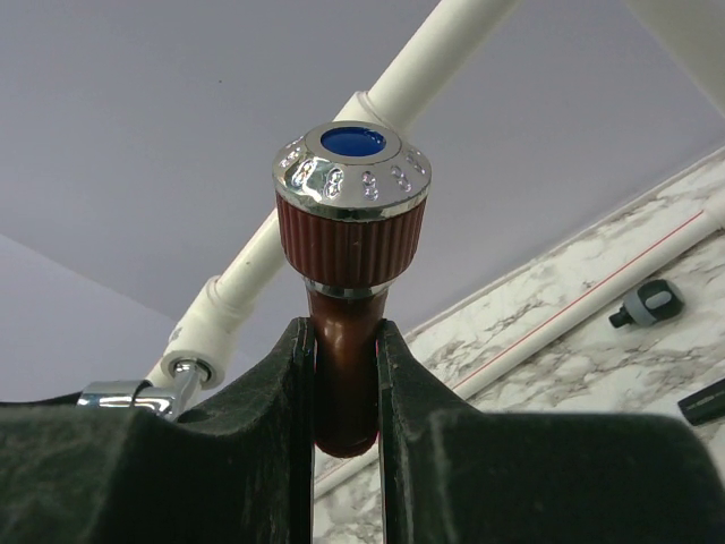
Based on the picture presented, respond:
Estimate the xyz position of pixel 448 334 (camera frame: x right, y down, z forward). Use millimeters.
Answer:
(137, 100, 745)

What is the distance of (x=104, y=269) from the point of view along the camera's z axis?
84.0 cm

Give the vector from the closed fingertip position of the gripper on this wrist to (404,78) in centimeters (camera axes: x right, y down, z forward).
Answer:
(2.2, -10.2, 3.7)

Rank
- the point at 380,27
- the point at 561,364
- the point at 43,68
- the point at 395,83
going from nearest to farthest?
the point at 395,83, the point at 380,27, the point at 561,364, the point at 43,68

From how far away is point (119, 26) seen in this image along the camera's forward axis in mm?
505

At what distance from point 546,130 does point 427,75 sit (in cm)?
40.9

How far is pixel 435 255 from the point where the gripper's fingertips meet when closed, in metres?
0.573

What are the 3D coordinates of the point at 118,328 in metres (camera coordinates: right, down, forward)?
(-0.489, 0.104, 0.869)

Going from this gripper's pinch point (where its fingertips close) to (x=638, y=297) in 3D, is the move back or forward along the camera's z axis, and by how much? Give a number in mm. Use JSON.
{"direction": "forward", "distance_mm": 295}

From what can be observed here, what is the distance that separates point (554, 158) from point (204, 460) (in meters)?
0.592

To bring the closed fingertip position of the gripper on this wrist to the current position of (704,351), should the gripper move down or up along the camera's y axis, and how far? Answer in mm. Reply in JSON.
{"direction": "down", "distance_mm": 51}

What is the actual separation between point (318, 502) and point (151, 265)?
52.5cm

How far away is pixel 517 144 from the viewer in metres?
0.551

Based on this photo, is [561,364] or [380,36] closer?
[380,36]

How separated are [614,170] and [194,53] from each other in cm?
53.1

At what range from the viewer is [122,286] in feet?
2.861

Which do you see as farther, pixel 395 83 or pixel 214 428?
pixel 395 83

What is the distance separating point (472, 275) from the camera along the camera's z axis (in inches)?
28.51

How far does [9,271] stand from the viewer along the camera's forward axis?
797 mm

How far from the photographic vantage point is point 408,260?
11.1cm

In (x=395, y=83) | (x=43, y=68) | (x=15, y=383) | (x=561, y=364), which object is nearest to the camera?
(x=395, y=83)

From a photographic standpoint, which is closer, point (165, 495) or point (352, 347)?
point (165, 495)

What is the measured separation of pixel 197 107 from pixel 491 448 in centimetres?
62.5

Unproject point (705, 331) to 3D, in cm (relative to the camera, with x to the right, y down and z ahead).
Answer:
(31.6, 5.2, 40.9)

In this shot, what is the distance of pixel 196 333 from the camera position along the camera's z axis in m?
0.258

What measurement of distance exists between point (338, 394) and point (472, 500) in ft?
0.305

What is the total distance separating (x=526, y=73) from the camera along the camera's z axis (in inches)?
19.32
